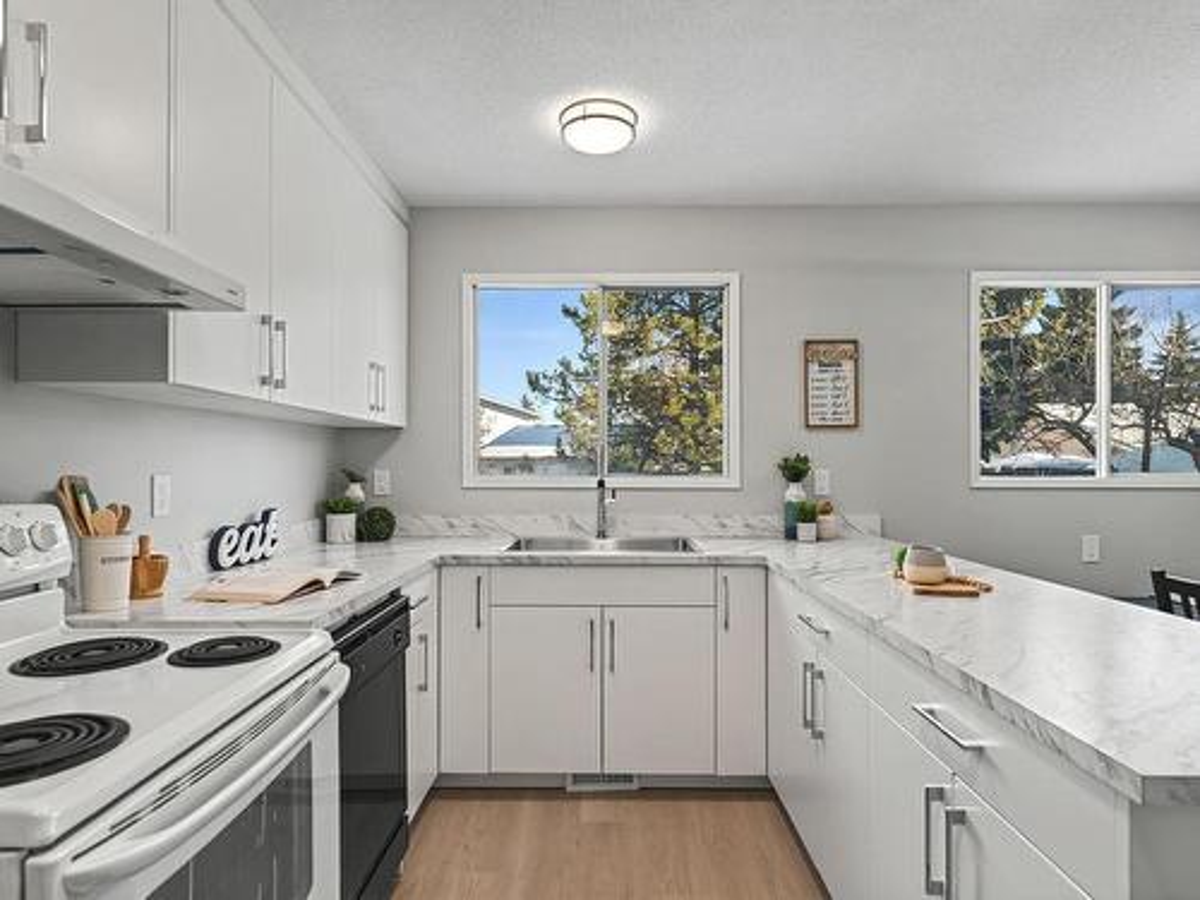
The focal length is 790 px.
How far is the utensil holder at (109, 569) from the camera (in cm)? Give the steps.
Opposite edges: (106, 536), (106, 612)
True size ≈ 16.2 cm
Apparent size = 612 - 536 = 76 px
Depth = focal length · true size / apparent size = 790 · 16.2 / 76 = 168.4 cm
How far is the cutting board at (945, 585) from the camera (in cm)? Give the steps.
Opposite edges: (901, 582), (992, 585)
True size ≈ 21.8 cm
Apparent size = √((992 - 901)² + (585 - 582)²) = 91 px
Depth = focal length · true size / apparent size = 790 · 21.8 / 91 = 189.3 cm
